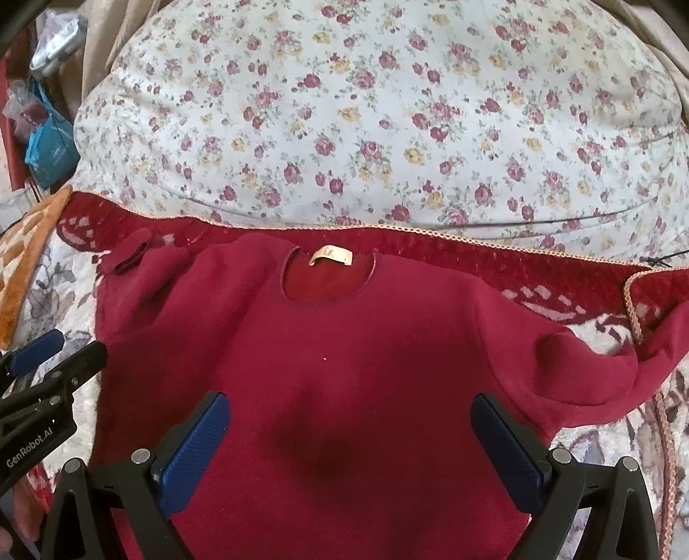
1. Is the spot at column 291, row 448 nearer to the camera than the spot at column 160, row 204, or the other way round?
The spot at column 291, row 448 is closer to the camera.
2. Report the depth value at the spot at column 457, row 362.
I'd estimate 20.1 centimetres.
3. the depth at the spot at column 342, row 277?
28.7 centimetres or so.
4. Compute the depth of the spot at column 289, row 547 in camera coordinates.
It's 10.7 centimetres away.
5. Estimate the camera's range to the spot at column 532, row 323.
About 22.9 centimetres.
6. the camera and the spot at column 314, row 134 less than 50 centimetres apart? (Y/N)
Y
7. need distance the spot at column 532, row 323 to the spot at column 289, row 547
About 27.0 centimetres.
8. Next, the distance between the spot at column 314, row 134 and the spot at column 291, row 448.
Around 37.0 centimetres.
